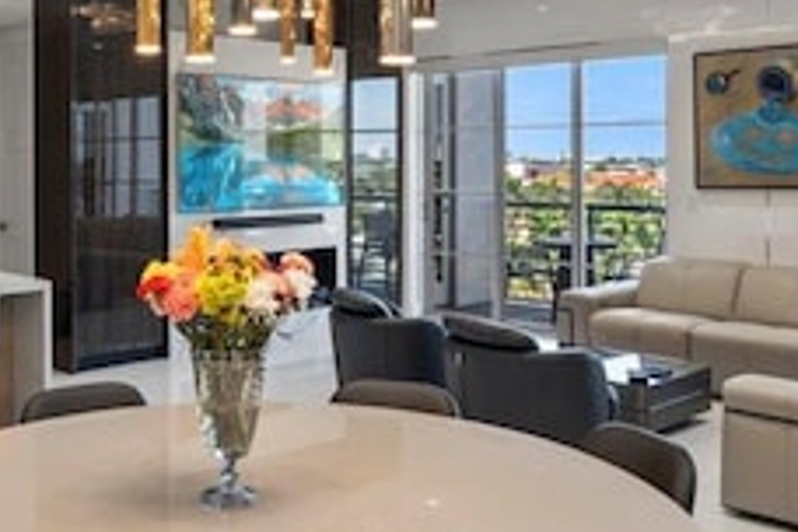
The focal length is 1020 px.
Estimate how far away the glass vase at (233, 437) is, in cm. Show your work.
Edges: (227, 350), (227, 507)
Real size ≈ 33.8 cm
Apparent size = 507 − 350 = 157 px
Distance = focal length × real size ÷ apparent size = 1020 × 33.8 ÷ 157 = 219.6 cm
